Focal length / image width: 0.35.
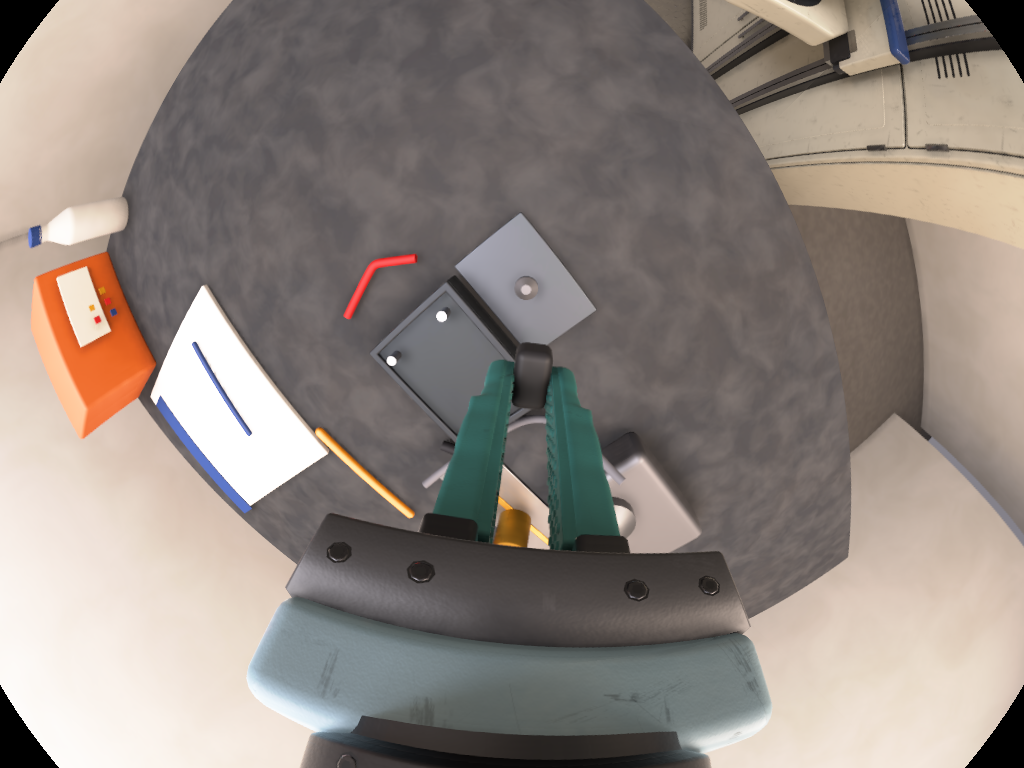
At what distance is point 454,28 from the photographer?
0.782 ft

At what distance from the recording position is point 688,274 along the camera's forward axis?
13.57 inches

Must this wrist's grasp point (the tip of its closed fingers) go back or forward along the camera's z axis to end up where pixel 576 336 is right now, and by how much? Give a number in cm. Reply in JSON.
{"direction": "forward", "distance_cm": 21.8}

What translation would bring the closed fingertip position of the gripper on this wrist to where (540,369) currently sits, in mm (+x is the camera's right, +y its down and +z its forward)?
(3, -4, -19)

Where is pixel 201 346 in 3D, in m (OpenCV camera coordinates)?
(-0.482, -0.058, 0.407)

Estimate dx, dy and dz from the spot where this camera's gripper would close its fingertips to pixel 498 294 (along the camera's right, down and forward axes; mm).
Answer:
(-23, -91, 197)

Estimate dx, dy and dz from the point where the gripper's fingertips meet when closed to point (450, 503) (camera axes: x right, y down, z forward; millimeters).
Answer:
(-23, 30, -87)

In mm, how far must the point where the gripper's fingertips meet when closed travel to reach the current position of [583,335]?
233

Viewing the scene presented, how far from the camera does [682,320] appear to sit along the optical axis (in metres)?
0.368

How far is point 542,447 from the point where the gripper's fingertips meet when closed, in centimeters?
29.9

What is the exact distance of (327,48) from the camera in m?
0.241

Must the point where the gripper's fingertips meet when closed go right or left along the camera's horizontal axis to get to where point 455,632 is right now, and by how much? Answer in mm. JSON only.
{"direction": "left", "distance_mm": 17}

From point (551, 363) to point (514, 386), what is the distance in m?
0.019

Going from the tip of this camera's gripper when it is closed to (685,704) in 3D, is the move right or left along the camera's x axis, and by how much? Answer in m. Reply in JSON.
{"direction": "right", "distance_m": 0.016}

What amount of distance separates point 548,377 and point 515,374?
0.55 inches

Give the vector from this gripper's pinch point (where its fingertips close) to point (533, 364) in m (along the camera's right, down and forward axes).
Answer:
(0.000, -0.006, -0.020)

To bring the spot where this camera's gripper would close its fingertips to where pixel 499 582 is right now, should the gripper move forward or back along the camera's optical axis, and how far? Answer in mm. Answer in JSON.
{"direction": "back", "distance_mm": 115}

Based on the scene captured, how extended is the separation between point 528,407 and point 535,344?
28 millimetres

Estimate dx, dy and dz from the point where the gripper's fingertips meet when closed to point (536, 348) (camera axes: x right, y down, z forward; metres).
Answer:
(0.002, -0.013, -0.017)

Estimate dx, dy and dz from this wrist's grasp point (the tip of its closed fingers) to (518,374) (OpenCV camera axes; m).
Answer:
(-0.006, -0.002, -0.017)
